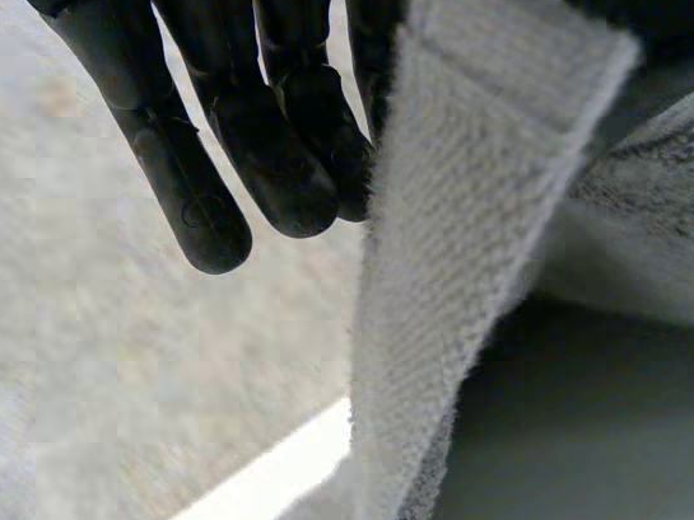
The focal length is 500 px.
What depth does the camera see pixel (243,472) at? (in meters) Around 0.498 m
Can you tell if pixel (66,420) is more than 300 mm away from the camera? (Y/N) Y
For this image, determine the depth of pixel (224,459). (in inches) Around 19.4 in
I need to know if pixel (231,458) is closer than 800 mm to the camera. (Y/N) Y
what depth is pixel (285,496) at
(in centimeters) Around 45.2 cm
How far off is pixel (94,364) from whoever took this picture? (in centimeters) Around 45.9 cm
